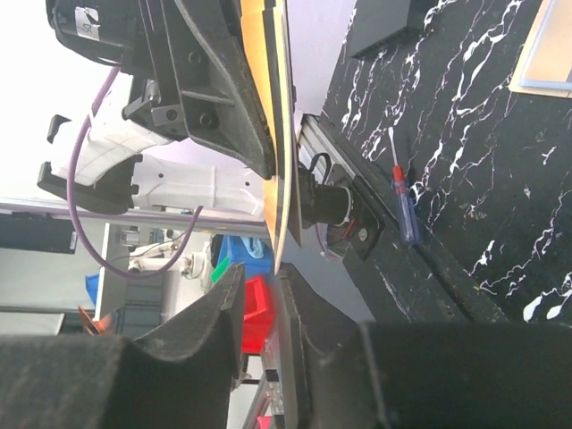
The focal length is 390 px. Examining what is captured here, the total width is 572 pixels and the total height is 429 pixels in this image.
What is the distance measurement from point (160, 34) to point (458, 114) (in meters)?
0.354

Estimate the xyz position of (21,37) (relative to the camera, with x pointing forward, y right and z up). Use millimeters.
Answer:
(673, -481, 320)

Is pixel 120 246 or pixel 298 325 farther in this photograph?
pixel 120 246

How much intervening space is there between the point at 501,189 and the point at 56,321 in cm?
322.4

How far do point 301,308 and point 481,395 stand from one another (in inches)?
2.54

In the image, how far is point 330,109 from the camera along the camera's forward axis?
30.08 inches

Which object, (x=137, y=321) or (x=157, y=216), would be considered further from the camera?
(x=137, y=321)

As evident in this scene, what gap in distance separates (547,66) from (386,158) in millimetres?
250

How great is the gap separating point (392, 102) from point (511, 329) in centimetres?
56.7

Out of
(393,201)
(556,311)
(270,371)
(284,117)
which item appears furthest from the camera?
(270,371)

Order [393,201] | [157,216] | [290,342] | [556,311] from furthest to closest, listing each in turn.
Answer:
[157,216] → [393,201] → [556,311] → [290,342]

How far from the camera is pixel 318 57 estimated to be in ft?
2.603

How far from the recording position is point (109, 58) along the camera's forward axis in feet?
0.835

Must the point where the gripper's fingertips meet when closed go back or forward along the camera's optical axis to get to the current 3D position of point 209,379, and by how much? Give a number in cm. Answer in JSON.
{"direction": "back", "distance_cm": 9.5}

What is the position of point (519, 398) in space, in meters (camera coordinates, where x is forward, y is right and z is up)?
(0.031, 0.018, -0.014)

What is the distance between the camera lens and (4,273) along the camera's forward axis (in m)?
2.864

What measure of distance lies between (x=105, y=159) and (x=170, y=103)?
0.255 meters

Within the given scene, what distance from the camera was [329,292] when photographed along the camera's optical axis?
26.79 inches

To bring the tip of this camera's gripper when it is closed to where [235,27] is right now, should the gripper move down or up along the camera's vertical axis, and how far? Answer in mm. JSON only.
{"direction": "up", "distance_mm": 95}

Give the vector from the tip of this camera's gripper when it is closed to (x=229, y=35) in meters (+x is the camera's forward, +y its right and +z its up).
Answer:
(0.005, -0.007, 0.091)

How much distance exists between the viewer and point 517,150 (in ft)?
1.183

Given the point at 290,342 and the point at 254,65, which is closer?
the point at 290,342

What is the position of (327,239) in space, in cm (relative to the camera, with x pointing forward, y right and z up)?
(70.2, 7.3, -4.4)

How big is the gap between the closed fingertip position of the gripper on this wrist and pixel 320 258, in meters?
0.587

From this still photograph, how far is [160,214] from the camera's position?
78.4cm

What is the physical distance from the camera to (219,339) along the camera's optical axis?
74mm

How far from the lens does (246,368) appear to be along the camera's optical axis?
3.553ft
